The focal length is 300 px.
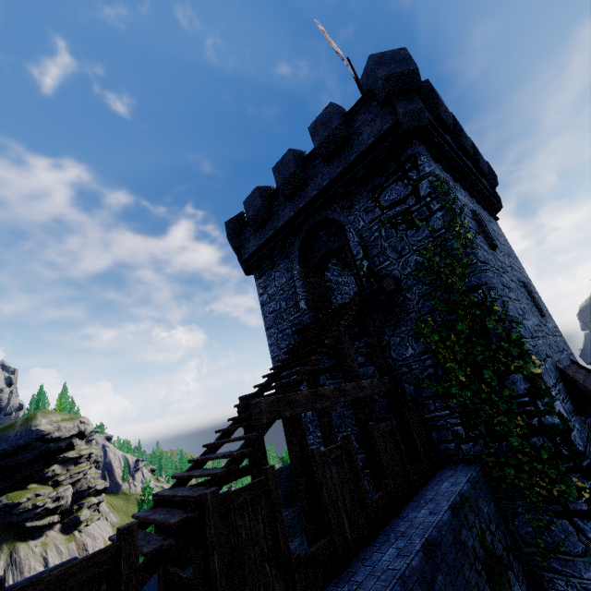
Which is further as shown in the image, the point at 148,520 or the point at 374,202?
the point at 374,202

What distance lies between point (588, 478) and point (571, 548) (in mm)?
1571

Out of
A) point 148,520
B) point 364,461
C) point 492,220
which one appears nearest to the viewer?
point 148,520

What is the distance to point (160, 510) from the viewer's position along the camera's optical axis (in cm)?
470

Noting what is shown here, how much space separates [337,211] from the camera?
12.0 m

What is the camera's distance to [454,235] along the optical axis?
8.70m

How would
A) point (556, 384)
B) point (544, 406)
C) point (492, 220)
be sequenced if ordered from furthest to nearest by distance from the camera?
point (492, 220)
point (556, 384)
point (544, 406)

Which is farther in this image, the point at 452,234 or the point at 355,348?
the point at 355,348

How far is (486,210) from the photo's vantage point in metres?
14.4

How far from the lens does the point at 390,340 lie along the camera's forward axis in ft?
32.6

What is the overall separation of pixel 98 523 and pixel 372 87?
98.6m

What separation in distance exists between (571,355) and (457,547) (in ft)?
38.4

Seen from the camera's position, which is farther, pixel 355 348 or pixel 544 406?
pixel 355 348

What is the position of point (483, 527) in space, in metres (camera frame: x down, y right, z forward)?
(4.94, 3.99, 6.28)

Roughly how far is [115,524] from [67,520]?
15.5m

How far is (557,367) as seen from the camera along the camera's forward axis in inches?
350

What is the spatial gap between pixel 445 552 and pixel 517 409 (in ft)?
13.6

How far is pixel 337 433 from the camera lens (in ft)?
36.7

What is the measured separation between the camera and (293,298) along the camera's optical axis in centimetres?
1359

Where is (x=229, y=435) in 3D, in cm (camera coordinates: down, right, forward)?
(299, -141, 632)

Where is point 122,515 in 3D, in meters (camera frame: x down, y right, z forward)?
(59.58, -46.84, 79.94)

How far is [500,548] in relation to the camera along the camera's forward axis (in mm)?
6453

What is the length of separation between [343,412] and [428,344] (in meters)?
4.17
